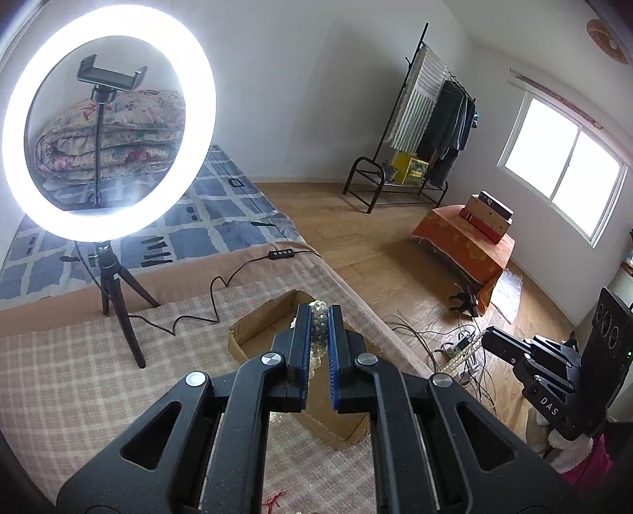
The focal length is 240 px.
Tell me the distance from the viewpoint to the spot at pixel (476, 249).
Close to 4.4 feet.
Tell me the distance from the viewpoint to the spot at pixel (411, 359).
Close to 1.5 feet.
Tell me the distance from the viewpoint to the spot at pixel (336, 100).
Close to 5.4 feet.
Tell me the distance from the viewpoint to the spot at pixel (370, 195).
Close to 7.2 feet.
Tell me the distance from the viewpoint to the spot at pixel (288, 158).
Close to 5.8 feet.
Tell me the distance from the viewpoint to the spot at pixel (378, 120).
Close to 6.6 feet.
